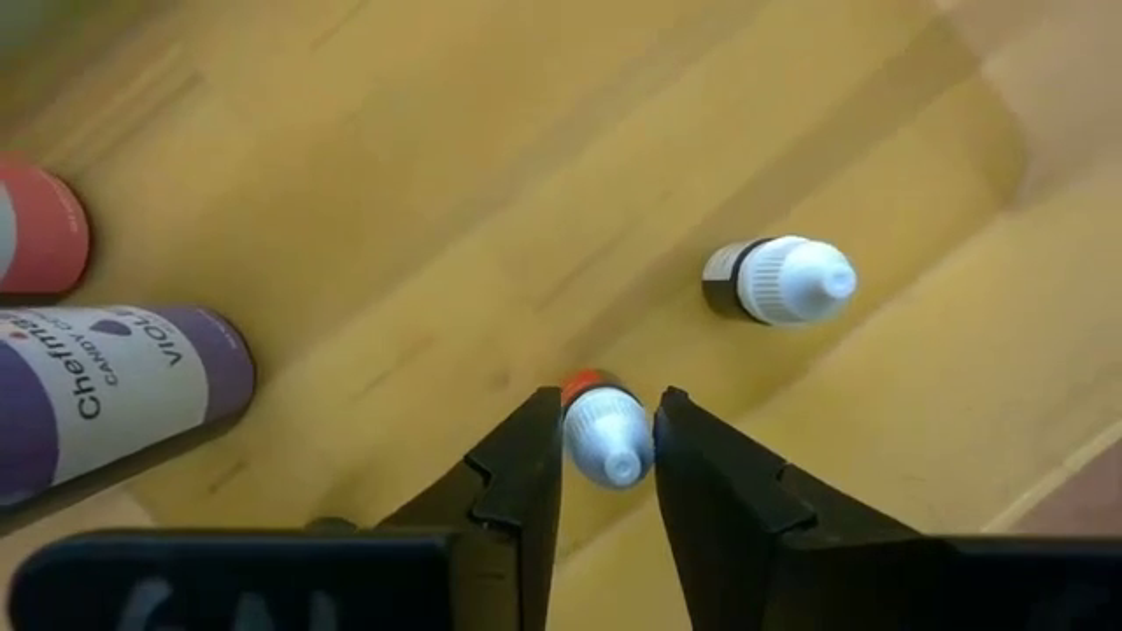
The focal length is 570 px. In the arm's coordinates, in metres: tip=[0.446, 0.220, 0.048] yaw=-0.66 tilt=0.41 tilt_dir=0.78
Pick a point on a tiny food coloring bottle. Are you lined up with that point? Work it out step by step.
Tiny food coloring bottle: at (603, 432)
Where the gripper would land: (618, 419)
Offset right in the picture ≈ -0.004 m
Offset up in the picture ≈ 0.000 m
Picture right, in the arm's axes = (cos(yaw), sin(yaw)) = (cos(-0.66), sin(-0.66)) = (0.790, -0.613)
Picture up, in the arm's axes = (-sin(yaw), cos(yaw)) = (0.613, 0.790)
Move = offset right × picture right + offset up × picture up = -0.004 × (0.790, -0.613) + 0.000 × (0.613, 0.790) = (-0.003, 0.002) m
New position = tip + move = (0.446, 0.220) + (-0.003, 0.002) = (0.443, 0.222) m
Length of the move = √((-0.003)² + 0.002²) = 0.004 m
Lined up (within 0.02 m)? 0.004 < 0.02, so yes
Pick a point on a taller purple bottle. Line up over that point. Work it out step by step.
Taller purple bottle: at (106, 379)
Where the gripper would land: (618, 419)
Offset right in the picture ≈ -0.085 m
Offset up in the picture ≈ 0.009 m
Picture right, in the arm's axes = (cos(yaw), sin(yaw)) = (cos(-0.66), sin(-0.66)) = (0.790, -0.613)
Picture up, in the arm's axes = (-sin(yaw), cos(yaw)) = (0.613, 0.790)
Move = offset right × picture right + offset up × picture up = -0.085 × (0.790, -0.613) + 0.009 × (0.613, 0.790) = (-0.062, 0.059) m
New position = tip + move = (0.446, 0.220) + (-0.062, 0.059) = (0.384, 0.279) m
Length of the move = √((-0.062)² + 0.059²) = 0.086 m
Lined up before the move (within 0.02 m)? 0.086 ≥ 0.02, so no
